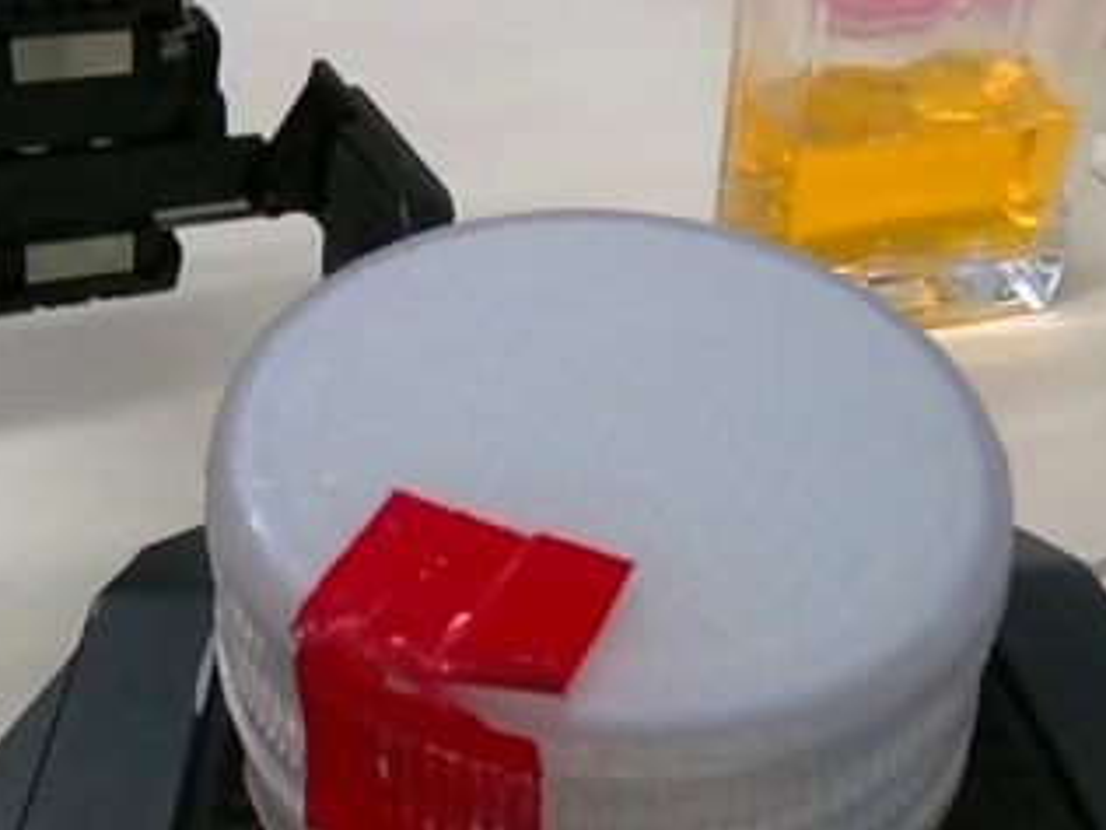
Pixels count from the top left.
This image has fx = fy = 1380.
Input: I'm curious how wide the little yellowish liquid @ [936, 159] is. Answer in cm. Just the number.
Output: 5.5
Input: How far does the little yellowish liquid @ [936, 159] extend at its longest (cm)? Just the number.
Output: 9.3
